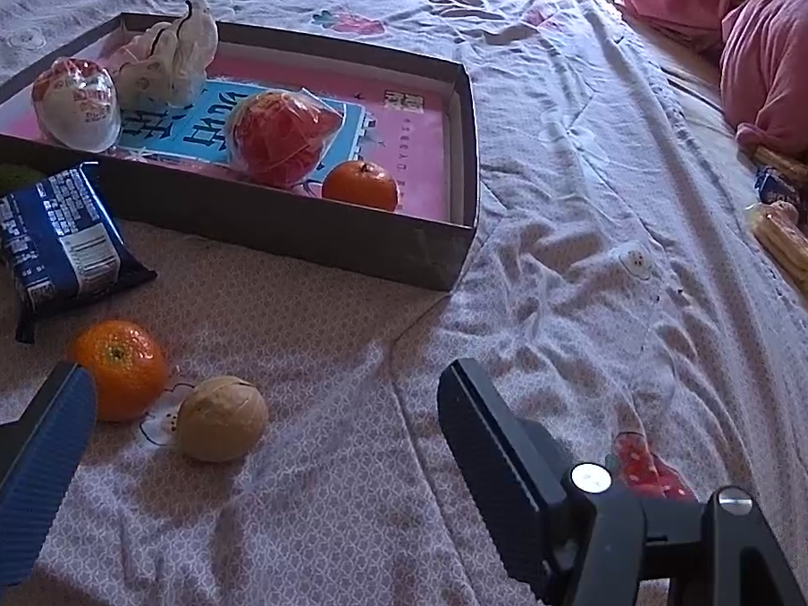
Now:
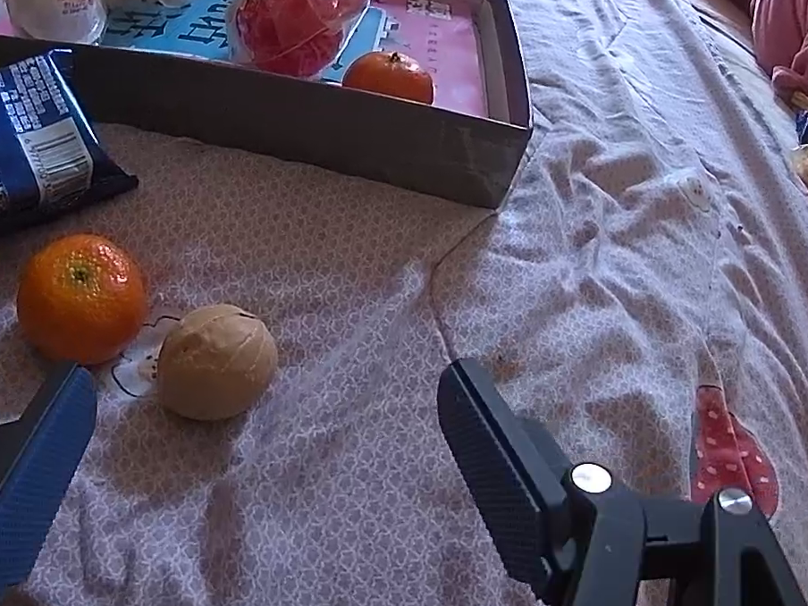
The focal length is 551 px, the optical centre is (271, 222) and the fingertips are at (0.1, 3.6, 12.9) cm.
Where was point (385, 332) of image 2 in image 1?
[350, 395]
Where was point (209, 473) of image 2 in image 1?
[217, 500]
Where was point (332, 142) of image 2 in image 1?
[313, 241]
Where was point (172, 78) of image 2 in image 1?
[181, 188]
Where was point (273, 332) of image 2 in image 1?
[265, 396]
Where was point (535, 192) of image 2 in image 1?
[484, 275]
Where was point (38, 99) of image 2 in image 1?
[74, 207]
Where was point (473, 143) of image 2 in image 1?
[427, 241]
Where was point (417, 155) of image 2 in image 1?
[382, 250]
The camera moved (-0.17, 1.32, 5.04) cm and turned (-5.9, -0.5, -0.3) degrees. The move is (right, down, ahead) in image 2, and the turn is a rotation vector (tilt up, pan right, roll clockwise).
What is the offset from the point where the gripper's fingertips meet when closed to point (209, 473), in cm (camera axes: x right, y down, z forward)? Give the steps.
Same point in image 1: (217, 500)
Lens distortion: too large to triangulate
Depth by eye ≈ 13.3 cm
Right of the camera ≈ -1.6 cm
Down from the camera ≈ 6.6 cm
From the fingertips = (right, down, depth) - fingertips = (-1.6, 6.6, 13.3) - (0.1, 3.6, 12.9) = (-1.7, 3.0, 0.4) cm
Would closing now pinch that exact spot? no
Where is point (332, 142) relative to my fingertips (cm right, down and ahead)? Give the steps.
Same point in image 1: (313, 241)
Lens distortion: small
Corrected for the turn = (313, 241) rotated by (5.9, 0.5, 0.3) degrees = (318, 184)
Disparity in y = 184 - 142 = 42 px
Pixels from centre = 184 - 222 = -38 px
Depth = (focal length × move down - pixels from centre × move ahead) / disparity = (551 × 1.32 - (-38) × 5.04) / 42 = (727.32 - (-191.52)) / 42 = 918.84 / 42 = 21.9 cm
Right of the camera = (x - centre x) × depth / focal length = (332 - 271) × 21.9 / 551 = 2.4 cm
Down from the camera = (y - centre y) × depth / focal length = (142 - 222) × 21.9 / 551 = -3.2 cm
From the fingertips = (right, down, depth) - fingertips = (2.4, -3.2, 21.9) - (0.1, 3.6, 12.9) = (2.3, -6.8, 9.0) cm
Would closing now pinch that exact spot? no
